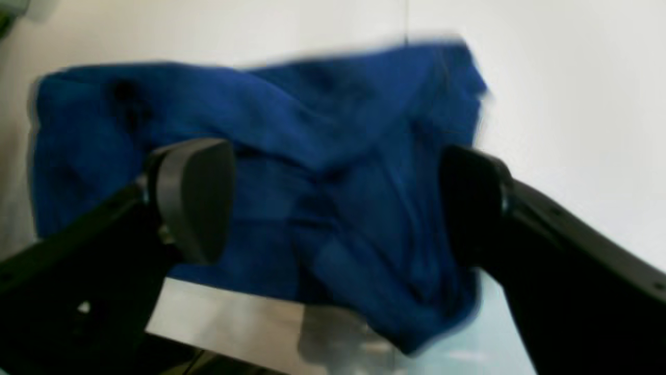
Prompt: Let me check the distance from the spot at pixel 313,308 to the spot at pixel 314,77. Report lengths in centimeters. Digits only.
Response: 16.3

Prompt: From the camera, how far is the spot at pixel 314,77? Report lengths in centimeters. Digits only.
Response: 20.5

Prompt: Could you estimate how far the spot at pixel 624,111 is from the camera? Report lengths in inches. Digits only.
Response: 5.4

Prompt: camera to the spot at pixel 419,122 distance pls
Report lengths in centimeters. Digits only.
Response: 17.5

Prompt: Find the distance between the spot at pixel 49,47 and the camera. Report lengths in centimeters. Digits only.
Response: 36.8

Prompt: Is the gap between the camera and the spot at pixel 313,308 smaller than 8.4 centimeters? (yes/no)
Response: No.

